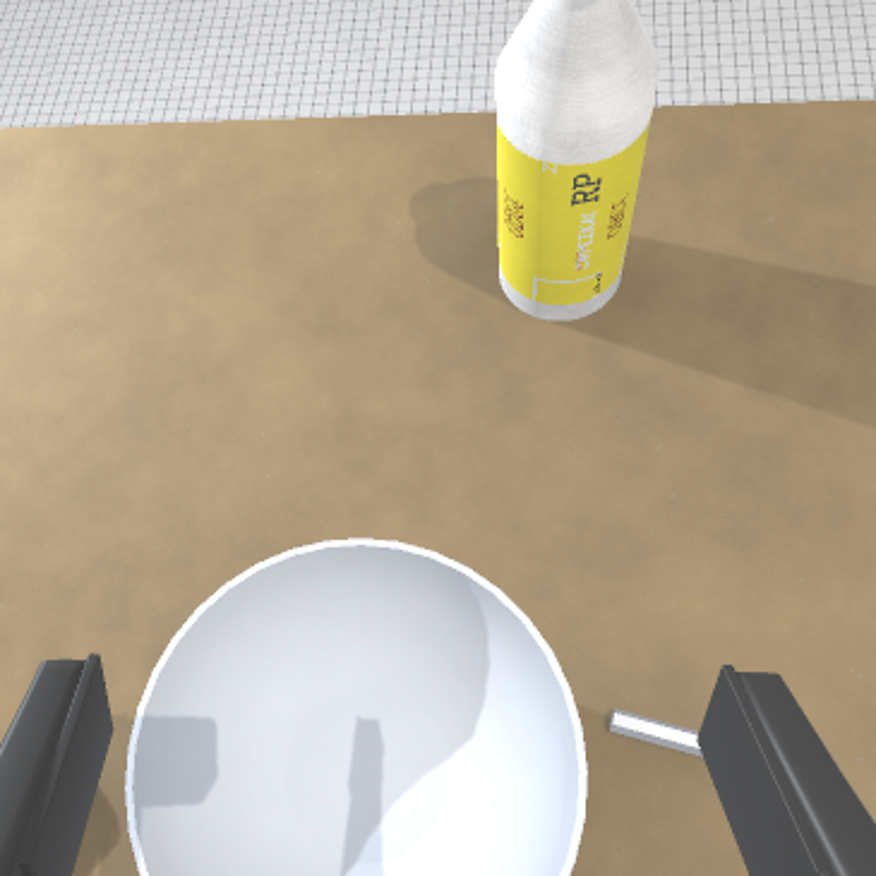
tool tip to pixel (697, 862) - 295mm
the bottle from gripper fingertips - 291mm
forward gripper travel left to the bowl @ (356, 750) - 172mm
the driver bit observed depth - 379mm
